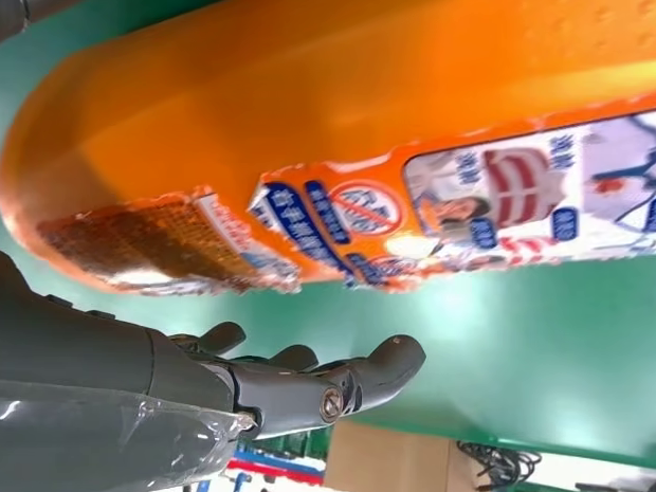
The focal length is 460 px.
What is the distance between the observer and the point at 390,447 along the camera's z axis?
2.361ft

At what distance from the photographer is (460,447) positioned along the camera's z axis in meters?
0.704

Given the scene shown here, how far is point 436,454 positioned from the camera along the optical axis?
68.7cm

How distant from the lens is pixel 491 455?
708mm
